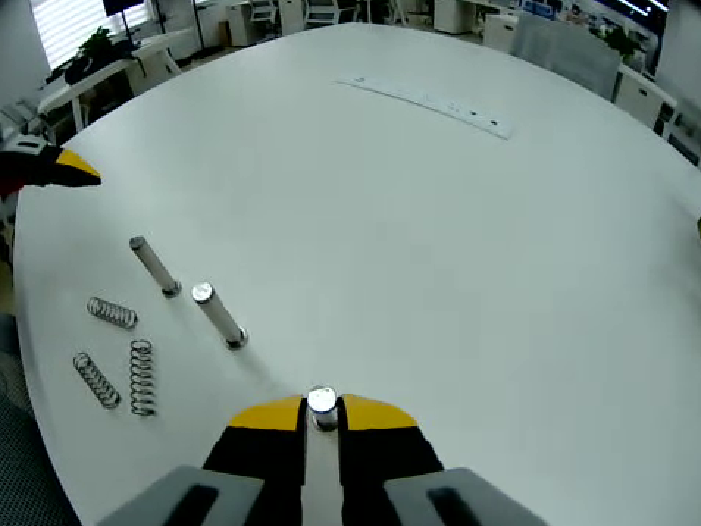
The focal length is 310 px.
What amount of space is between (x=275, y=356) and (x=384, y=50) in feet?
2.358

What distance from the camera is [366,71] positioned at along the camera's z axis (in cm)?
50.0

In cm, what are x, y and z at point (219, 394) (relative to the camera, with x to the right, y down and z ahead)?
(-7.9, 8.3, 16.8)

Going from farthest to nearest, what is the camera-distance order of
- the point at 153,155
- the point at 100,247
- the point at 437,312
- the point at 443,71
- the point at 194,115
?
the point at 443,71, the point at 194,115, the point at 153,155, the point at 100,247, the point at 437,312

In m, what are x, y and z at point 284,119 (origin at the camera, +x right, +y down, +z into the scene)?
(-0.086, -0.192, 0.376)

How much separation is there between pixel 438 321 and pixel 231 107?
0.432 metres

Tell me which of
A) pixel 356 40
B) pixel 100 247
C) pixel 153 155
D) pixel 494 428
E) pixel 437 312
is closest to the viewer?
pixel 494 428

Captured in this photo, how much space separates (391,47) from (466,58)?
0.191 metres

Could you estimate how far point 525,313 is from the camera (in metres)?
0.200

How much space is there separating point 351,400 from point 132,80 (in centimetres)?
302.2

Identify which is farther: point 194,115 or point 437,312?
point 194,115

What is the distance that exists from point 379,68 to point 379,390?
56.5 centimetres

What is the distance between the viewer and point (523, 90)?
1.602 feet

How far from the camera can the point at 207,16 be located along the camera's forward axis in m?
3.157

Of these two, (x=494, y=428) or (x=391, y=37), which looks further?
(x=391, y=37)

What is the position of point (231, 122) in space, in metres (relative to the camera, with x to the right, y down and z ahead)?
(-0.166, -0.199, 0.384)

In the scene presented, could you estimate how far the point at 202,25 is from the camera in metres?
3.188

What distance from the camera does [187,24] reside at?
9.883 feet

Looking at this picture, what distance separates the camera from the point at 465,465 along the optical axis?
0.464ft

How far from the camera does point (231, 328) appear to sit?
17.3 centimetres

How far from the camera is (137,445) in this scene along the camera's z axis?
139 millimetres

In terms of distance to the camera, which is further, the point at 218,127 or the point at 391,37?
the point at 391,37

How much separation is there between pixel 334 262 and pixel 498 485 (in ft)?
0.633
